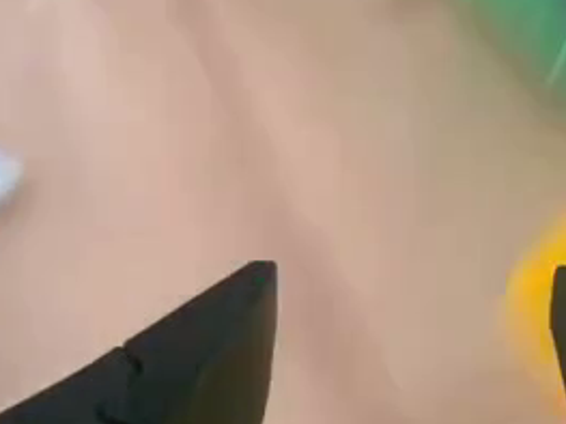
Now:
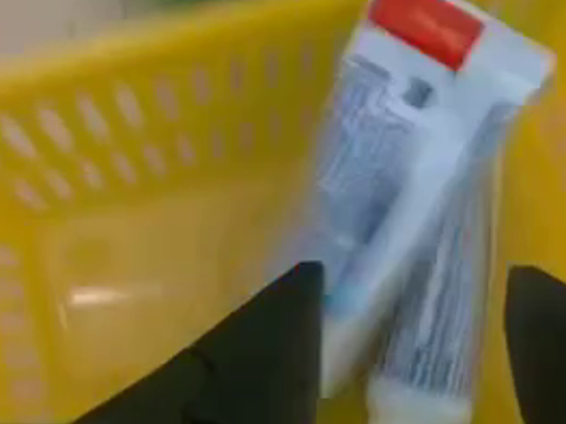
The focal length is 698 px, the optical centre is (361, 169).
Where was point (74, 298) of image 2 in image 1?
out of view
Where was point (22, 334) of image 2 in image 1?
out of view
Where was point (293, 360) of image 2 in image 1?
on the gripper
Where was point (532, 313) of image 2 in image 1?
on the gripper
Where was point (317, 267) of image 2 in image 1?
on the gripper
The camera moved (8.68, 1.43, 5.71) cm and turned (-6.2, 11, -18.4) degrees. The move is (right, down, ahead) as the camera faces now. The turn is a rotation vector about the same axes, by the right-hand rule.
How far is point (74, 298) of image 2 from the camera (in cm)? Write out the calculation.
In image 1: out of view, so can't triangulate
Estimated depth ≈ 16.0 cm
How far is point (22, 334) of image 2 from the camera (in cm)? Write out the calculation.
In image 1: out of view, so can't triangulate
Estimated depth ≈ 14.4 cm
